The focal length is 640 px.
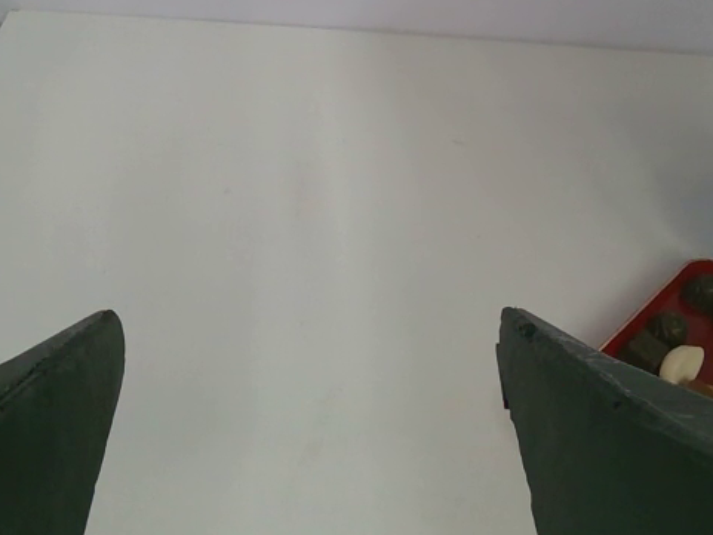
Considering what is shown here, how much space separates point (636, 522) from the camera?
8.9cm

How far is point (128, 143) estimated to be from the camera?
53.3cm

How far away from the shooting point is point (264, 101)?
0.589 meters

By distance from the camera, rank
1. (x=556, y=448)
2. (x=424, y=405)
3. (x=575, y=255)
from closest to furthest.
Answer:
(x=556, y=448), (x=424, y=405), (x=575, y=255)

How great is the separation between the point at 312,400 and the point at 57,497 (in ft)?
1.010

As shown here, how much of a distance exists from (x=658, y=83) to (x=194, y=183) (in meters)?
0.505

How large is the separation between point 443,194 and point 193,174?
0.211m

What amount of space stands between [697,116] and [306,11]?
0.416 meters

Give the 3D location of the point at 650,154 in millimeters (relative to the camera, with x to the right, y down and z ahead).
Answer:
(276, -107, 614)

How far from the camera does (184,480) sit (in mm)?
370

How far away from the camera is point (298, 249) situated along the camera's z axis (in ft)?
1.595

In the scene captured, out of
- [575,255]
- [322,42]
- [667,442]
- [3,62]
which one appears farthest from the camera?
[322,42]

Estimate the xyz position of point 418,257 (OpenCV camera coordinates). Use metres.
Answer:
(0.047, -0.008, 0.498)

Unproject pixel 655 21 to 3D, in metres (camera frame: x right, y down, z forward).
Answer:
(0.326, -0.270, 0.706)

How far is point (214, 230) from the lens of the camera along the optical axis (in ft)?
1.595

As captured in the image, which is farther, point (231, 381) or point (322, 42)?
point (322, 42)

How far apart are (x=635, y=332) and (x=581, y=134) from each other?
0.755ft

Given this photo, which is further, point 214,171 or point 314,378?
point 214,171

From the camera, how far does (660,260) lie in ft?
1.739

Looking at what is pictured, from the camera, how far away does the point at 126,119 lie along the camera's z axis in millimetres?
552

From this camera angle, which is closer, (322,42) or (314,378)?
(314,378)

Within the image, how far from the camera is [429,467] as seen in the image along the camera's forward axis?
39.6cm

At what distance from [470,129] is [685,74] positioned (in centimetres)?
28.7
